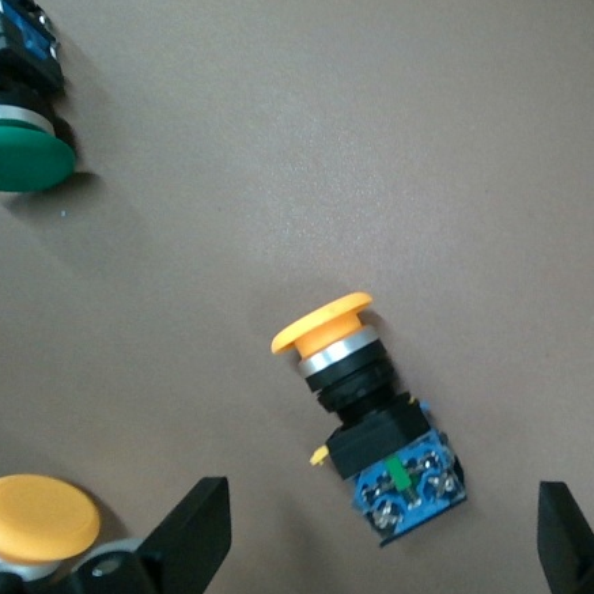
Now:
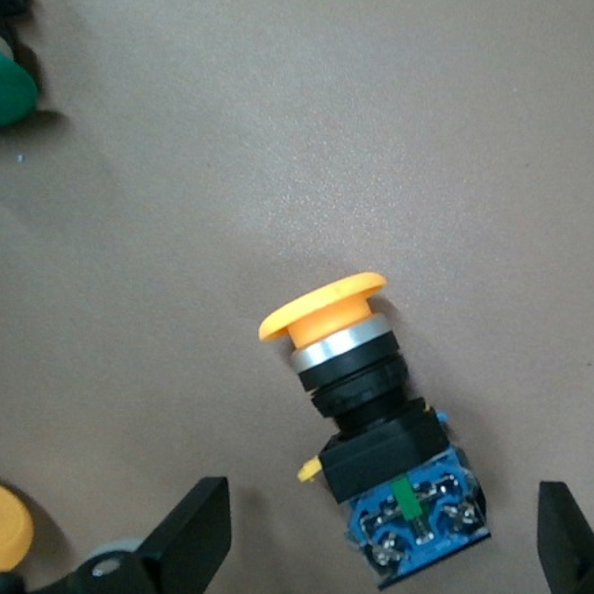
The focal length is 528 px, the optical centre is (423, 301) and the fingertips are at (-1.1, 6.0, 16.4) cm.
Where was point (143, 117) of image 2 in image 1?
[162, 172]
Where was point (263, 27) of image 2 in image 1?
[256, 88]
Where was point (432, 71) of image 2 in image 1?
[403, 116]
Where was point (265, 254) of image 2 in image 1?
[272, 281]
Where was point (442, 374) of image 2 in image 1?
[425, 371]
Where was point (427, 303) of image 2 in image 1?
[409, 313]
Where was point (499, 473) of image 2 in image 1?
[479, 452]
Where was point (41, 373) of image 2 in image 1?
[94, 391]
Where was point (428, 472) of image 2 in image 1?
[414, 451]
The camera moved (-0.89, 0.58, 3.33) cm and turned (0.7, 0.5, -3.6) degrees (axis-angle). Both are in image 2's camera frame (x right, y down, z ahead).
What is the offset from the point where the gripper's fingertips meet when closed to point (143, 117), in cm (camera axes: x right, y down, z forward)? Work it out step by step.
Same point in image 1: (162, 172)
Lens distortion: small
With the camera's turn undone = (162, 172) rotated by (-0.7, -0.5, 3.6) degrees = (166, 162)
Disparity in y = 162 - 117 = 45 px
Pixels from centre = 162 - 301 = -139 px
Depth = (focal length * move down - pixels from centre * move ahead) / disparity = (528 * 0.58 - (-139) * 3.33) / 45 = (306.24 - (-462.87)) / 45 = 769.11 / 45 = 17.1 cm
Right of the camera = (x - centre x) * depth / focal length = (143 - 423) * 17.1 / 528 = -9.1 cm
Down from the camera = (y - centre y) * depth / focal length = (117 - 301) * 17.1 / 528 = -6.0 cm
Offset = (right, down, depth) - fingertips = (-9.1, -6.0, 17.1) - (-1.1, 6.0, 16.4) = (-8.0, -12.0, 0.7) cm
If I closed now, would that point be between the fingertips? no
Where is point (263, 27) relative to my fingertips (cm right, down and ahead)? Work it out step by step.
Same point in image 1: (256, 88)
Lens distortion: small
With the camera's turn undone = (256, 88) rotated by (-0.7, -0.5, 3.6) degrees = (265, 85)
Disparity in y = 85 - 27 = 58 px
Pixels from centre = 85 - 301 = -216 px
Depth = (focal length * move down - pixels from centre * move ahead) / disparity = (528 * 0.58 - (-216) * 3.33) / 58 = (306.24 - (-719.28)) / 58 = 1025.52 / 58 = 17.7 cm
Right of the camera = (x - centre x) * depth / focal length = (263 - 423) * 17.7 / 528 = -5.4 cm
Down from the camera = (y - centre y) * depth / focal length = (27 - 301) * 17.7 / 528 = -9.2 cm
Offset = (right, down, depth) - fingertips = (-5.4, -9.2, 17.7) - (-1.1, 6.0, 16.4) = (-4.3, -15.2, 1.3) cm
If I closed now, would that point be between the fingertips? no
